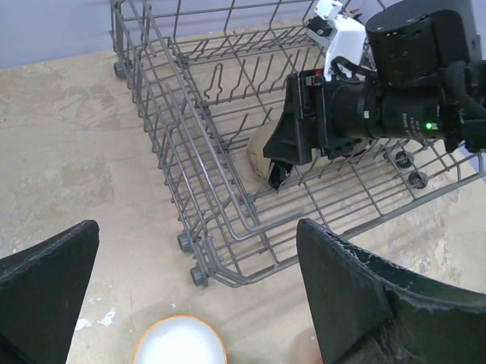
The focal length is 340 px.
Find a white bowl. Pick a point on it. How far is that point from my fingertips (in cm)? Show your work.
Where the fingertips would meet: pixel (197, 226), depth ≈ 14.8 cm
White bowl: pixel (181, 343), depth ≈ 43.5 cm
Forward = object depth - fingertip depth = 43.5 - 14.8 = 28.7 cm
Right of the fingertips ≈ -3.6 cm
Down from the fingertips ≈ 20.3 cm
Straight-line distance = √(forward² + right² + down²) = √(28.7² + (-3.6)² + 20.3²) = 35.3 cm
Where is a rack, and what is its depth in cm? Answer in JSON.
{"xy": [206, 89], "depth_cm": 62.1}
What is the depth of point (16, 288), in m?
0.085
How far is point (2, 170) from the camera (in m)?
0.496
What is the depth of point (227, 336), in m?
0.466
